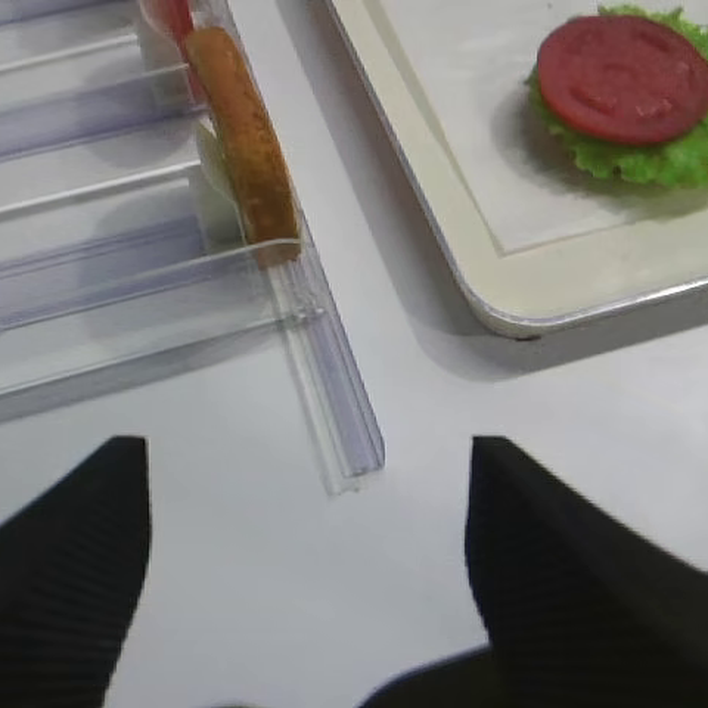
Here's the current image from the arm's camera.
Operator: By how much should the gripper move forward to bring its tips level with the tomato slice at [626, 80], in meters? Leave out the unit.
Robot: 0.264
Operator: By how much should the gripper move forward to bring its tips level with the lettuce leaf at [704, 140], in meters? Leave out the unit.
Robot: 0.241
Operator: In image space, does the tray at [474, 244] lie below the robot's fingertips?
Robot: No
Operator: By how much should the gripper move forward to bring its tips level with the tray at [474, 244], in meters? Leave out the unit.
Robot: 0.228
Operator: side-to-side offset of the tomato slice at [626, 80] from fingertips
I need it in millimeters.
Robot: right by 155
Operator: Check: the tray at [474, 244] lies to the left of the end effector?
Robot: No
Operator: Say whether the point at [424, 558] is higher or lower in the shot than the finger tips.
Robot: Lower
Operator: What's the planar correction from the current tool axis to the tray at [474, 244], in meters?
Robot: right by 0.080, then down by 0.021
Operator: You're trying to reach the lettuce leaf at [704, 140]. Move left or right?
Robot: right
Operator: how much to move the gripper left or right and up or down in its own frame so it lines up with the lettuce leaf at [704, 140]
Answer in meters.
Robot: right by 0.186, then up by 0.024
